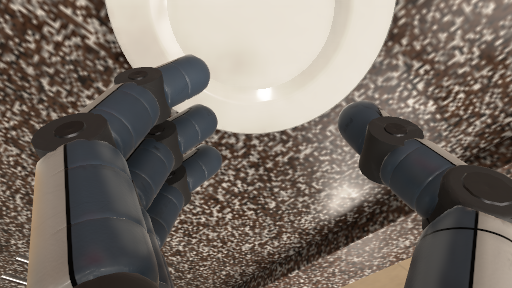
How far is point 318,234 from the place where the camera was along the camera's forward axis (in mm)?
494

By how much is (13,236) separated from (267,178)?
0.464 meters

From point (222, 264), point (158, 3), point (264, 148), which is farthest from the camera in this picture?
point (222, 264)

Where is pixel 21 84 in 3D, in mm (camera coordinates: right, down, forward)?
(-267, -68, 334)

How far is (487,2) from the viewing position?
0.274 metres

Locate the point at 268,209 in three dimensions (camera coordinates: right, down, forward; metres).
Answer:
(0.020, 0.102, 0.458)

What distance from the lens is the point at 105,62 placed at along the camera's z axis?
1.037 feet

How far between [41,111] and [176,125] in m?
0.329

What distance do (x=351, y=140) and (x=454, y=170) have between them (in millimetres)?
40

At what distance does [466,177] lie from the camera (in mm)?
85

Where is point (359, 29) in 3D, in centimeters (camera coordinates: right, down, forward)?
(9.7, -10.8, 27.6)

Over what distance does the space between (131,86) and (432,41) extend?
310mm

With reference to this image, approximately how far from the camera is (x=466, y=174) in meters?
0.086

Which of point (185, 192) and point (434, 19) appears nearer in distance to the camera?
point (185, 192)

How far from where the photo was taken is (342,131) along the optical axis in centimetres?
12.7

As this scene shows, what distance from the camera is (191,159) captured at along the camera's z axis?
137 mm

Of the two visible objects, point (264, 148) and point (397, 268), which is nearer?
point (264, 148)

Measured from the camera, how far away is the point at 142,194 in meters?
0.095

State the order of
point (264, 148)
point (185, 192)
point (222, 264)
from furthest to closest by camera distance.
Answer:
1. point (222, 264)
2. point (264, 148)
3. point (185, 192)

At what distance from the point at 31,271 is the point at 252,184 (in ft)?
1.254

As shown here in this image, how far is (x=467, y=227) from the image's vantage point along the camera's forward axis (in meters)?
0.072

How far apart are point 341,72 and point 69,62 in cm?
29.0

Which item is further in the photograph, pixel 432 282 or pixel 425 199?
pixel 425 199
